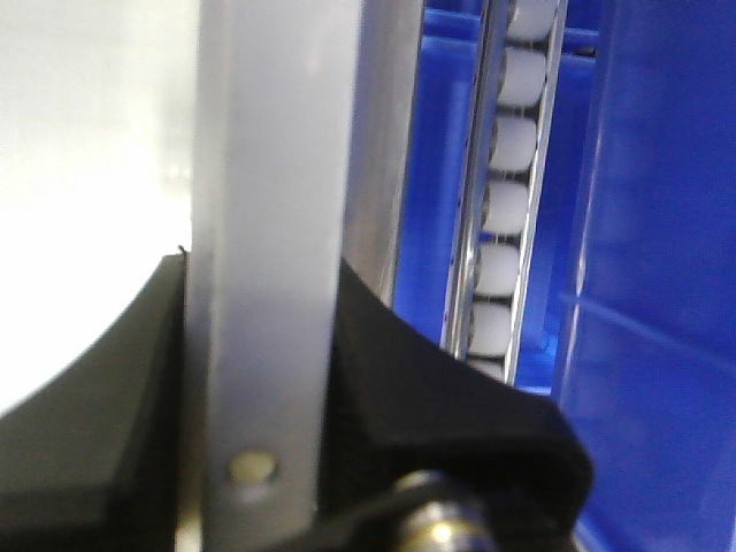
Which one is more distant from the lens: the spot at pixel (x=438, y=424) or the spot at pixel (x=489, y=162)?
The spot at pixel (x=489, y=162).
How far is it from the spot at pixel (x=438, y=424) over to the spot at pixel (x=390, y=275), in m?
0.203 m.
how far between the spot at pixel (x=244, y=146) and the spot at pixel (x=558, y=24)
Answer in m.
0.278 m.
